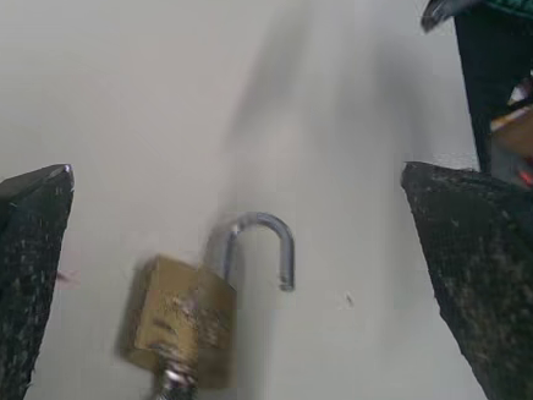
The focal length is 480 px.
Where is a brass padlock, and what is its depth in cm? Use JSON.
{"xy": [180, 332], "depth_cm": 10.3}
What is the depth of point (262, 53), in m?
0.212
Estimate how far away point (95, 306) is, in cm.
10.2
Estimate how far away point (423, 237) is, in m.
0.094
